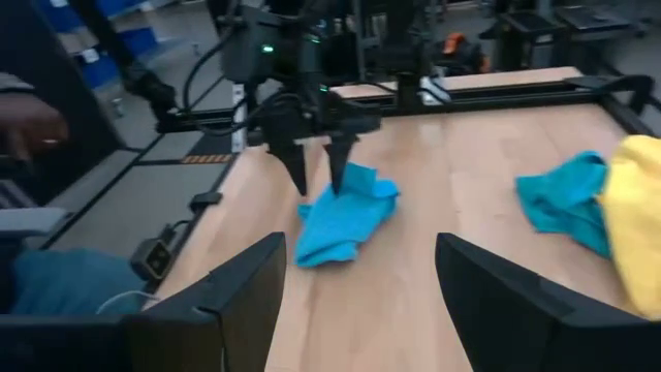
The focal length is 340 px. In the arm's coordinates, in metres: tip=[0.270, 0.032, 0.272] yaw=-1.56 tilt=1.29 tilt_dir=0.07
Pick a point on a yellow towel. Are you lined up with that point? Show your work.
Yellow towel: pixel (630, 199)
Where the gripper would land if it went straight down: below the image
Gap right in the image: about 0.302 m
Gap up in the image: about 0.229 m
Image right, in the arm's axes = (cos(yaw), sin(yaw)) = (cos(-1.56), sin(-1.56)) = (0.011, -1.000)
Image up, in the arm's axes = (-sin(yaw), cos(yaw)) = (1.000, 0.011)
Move = gap right * image right + gap up * image up = 0.302 * (0.011, -1.000) + 0.229 * (1.000, 0.011) = (0.232, -0.299) m
Goal = tip + move = (0.270, 0.032) + (0.232, -0.299) = (0.502, -0.267) m
Distance to move = sqrt(0.232^2 + (-0.299)^2) = 0.378 m
Lined up (within 0.02 m)? 0.378 >= 0.02, so no
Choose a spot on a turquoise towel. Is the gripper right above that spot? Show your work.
Turquoise towel: pixel (343, 217)
Where the gripper would land if it went straight down: below the image
Gap right in the image: about -0.039 m
Gap up in the image: about 0.282 m
Image right, in the arm's axes = (cos(yaw), sin(yaw)) = (cos(-1.56), sin(-1.56)) = (0.011, -1.000)
Image up, in the arm's axes = (-sin(yaw), cos(yaw)) = (1.000, 0.011)
Move = gap right * image right + gap up * image up = -0.039 * (0.011, -1.000) + 0.282 * (1.000, 0.011) = (0.282, 0.042) m
Goal = tip + move = (0.270, 0.032) + (0.282, 0.042) = (0.552, 0.074) m
Distance to move = sqrt(0.282^2 + 0.042^2) = 0.285 m
Lined up (within 0.02 m)? 0.285 >= 0.02, so no
